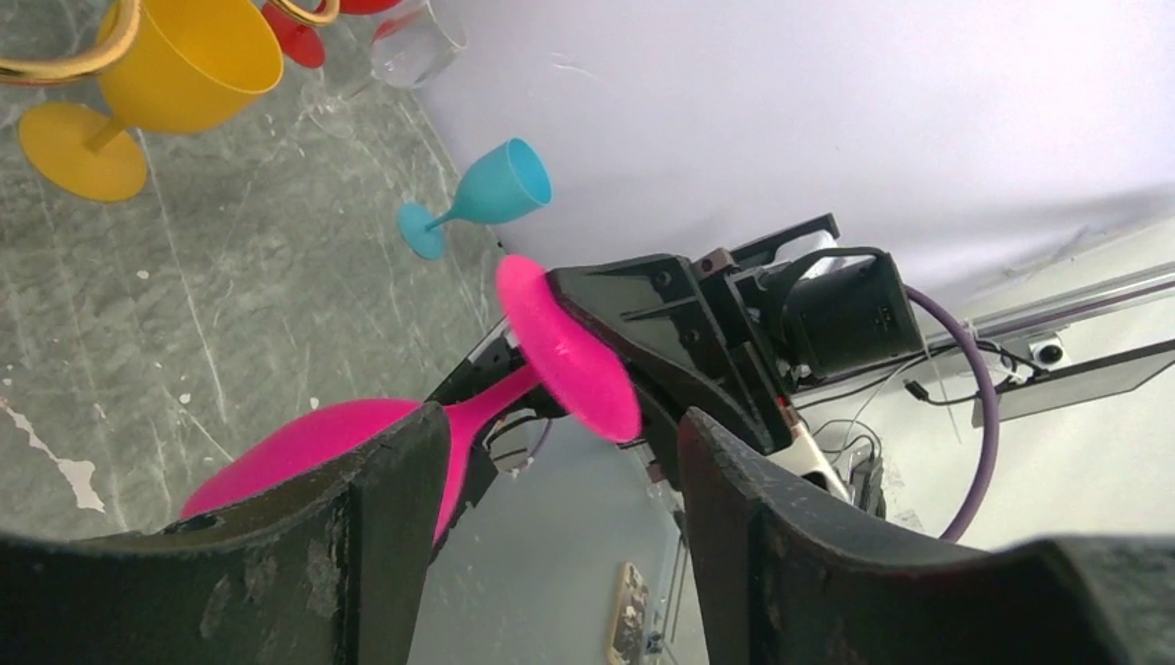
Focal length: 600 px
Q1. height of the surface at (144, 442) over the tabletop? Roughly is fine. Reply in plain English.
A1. It's 0 mm up.

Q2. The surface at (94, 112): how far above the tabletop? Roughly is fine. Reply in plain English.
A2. It's 0 mm up.

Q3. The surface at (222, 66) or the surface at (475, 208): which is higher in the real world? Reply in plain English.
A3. The surface at (222, 66) is higher.

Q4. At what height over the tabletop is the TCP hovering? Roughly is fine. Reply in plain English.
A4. The drop is 360 mm.

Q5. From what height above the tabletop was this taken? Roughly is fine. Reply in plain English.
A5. It's 434 mm up.

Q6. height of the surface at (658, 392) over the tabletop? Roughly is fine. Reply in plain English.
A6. It's 344 mm up.

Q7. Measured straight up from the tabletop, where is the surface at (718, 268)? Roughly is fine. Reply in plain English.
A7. Its height is 380 mm.

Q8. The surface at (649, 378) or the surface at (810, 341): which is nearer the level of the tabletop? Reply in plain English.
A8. The surface at (649, 378) is lower.

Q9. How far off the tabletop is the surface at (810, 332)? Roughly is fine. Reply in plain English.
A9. It's 401 mm up.

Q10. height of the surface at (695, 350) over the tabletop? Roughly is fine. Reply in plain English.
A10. Its height is 360 mm.

